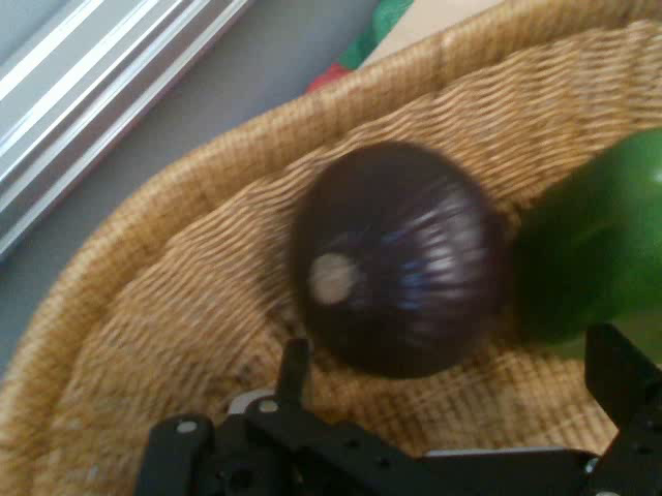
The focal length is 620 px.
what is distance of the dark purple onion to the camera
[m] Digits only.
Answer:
0.182
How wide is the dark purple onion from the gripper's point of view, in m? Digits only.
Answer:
0.071
